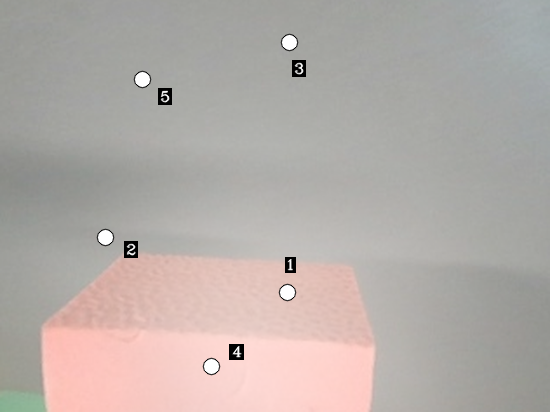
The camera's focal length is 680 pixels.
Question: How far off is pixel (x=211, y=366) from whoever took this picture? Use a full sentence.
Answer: From the lens, pixel (x=211, y=366) is about 113 millimeters away.

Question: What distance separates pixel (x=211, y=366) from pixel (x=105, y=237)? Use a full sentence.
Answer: Between pixel (x=211, y=366) and pixel (x=105, y=237), the distance is 178 millimeters.

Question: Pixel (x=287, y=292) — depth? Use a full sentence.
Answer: Pixel (x=287, y=292) is at a depth of 141 millimeters.

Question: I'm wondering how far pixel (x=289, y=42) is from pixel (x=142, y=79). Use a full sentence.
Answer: A string stretched from pixel (x=142, y=79) to pixel (x=289, y=42) would measure 61 millimeters.

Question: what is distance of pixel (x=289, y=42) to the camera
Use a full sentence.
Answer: Pixel (x=289, y=42) appears at a camera distance of 256 millimeters.

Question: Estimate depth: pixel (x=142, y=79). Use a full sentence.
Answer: The estimated depth of pixel (x=142, y=79) from the camera is 267 millimeters.

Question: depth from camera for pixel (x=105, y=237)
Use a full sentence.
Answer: Pixel (x=105, y=237) has a depth from the camera of 279 millimeters.

